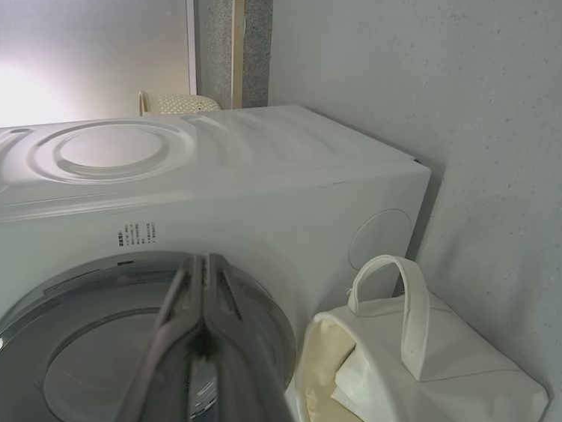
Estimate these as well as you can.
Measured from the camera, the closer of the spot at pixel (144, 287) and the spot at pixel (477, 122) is the spot at pixel (144, 287).
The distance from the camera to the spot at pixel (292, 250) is 548 mm.
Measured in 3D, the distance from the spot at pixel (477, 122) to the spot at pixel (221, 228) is 369 mm.
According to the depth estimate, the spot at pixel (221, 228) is 479 mm from the camera.
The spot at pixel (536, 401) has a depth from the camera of 479 mm.
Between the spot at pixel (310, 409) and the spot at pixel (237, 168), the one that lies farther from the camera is the spot at pixel (310, 409).
